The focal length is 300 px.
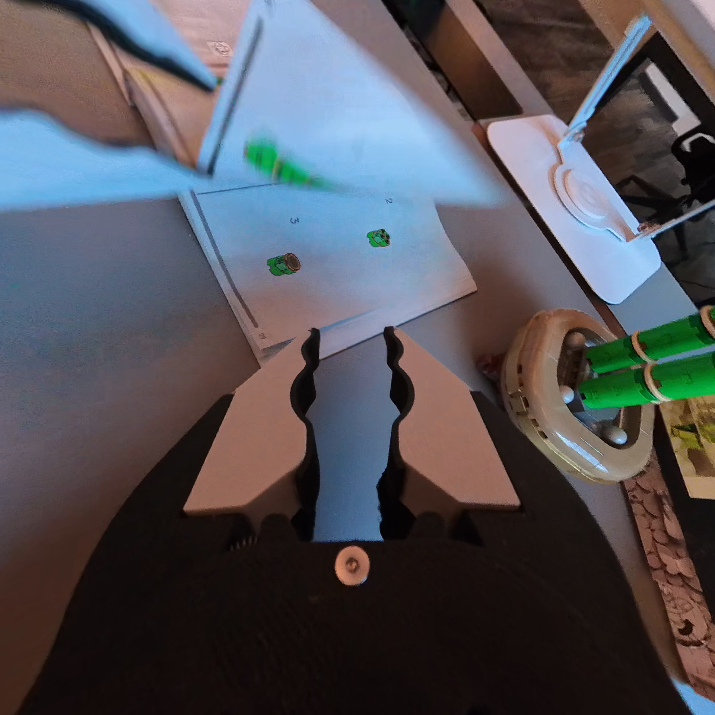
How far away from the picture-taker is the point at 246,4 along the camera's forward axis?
240mm

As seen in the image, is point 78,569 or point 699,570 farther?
point 699,570

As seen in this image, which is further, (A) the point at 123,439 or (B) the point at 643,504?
(B) the point at 643,504

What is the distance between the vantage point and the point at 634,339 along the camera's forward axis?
0.495 feet

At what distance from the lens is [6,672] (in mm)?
101

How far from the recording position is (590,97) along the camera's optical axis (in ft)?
0.95

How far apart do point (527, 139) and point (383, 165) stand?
0.30m

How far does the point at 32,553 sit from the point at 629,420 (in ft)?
0.95

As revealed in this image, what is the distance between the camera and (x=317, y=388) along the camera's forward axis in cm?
16.8

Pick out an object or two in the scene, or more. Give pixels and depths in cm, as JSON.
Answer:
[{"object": "single round-headed screw", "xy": [351, 566], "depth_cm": 5.3}]

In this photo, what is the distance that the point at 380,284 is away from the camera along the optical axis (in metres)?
0.20

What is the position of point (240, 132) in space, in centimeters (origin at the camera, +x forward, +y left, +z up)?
(11.5, 4.5, 8.7)

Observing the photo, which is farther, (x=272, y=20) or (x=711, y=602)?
(x=711, y=602)

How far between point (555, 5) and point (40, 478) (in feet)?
14.94

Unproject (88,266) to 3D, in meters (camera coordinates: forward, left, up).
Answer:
(0.146, 0.131, 0.044)

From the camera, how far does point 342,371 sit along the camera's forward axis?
0.18m

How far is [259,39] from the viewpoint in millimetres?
101

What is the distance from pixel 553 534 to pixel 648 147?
3814 mm
